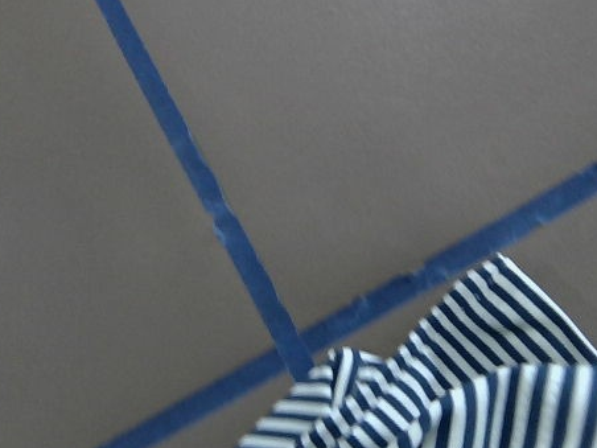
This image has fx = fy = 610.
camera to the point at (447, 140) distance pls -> 22.3 cm
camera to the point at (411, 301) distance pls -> 21.8 cm
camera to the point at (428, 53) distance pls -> 22.8 cm
